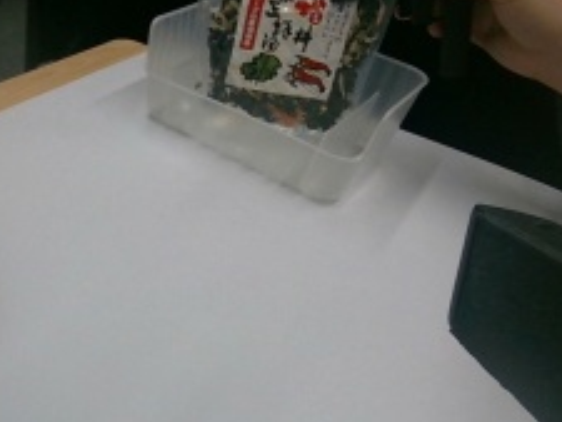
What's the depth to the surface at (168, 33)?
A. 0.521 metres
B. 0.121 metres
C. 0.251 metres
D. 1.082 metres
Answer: A.
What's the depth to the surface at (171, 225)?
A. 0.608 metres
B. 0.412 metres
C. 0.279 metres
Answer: B.
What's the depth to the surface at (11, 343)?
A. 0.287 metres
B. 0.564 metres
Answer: A.
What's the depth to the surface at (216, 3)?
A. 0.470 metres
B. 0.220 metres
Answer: A.
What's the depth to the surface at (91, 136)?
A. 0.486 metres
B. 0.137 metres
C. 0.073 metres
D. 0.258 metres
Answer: A.
